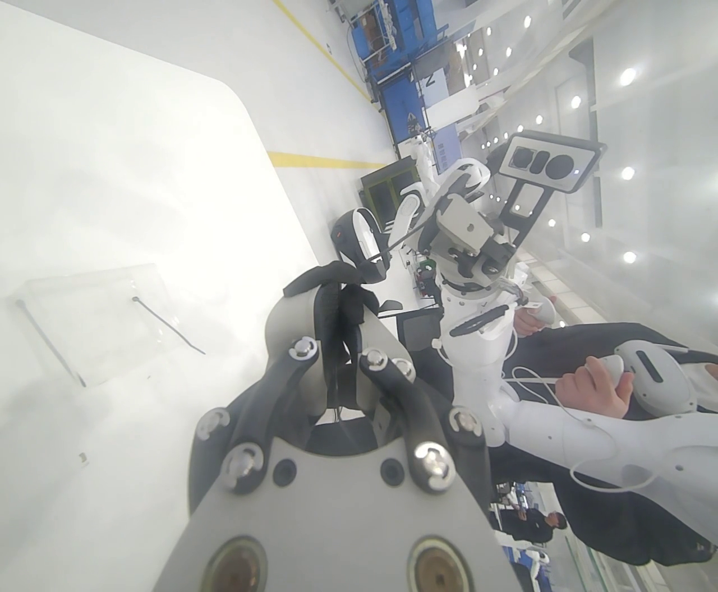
How far does the spot at x=221, y=448 lie from the point of view of this shot? Tell me briefly. Answer: I'd say 6.8 centimeters.
Range to the spot at x=68, y=122? Tell me briefly. Answer: Approximately 26.3 centimeters.
Please tell me the depth of the spot at x=529, y=171 as seen from the camera. Tell me briefly. Answer: Somewhere near 22.8 centimeters.
Not the pixel distance, the real one: how far is the spot at x=590, y=64 from the spot at x=221, y=448? Tell me briefly. Answer: Looks like 739.8 centimeters.
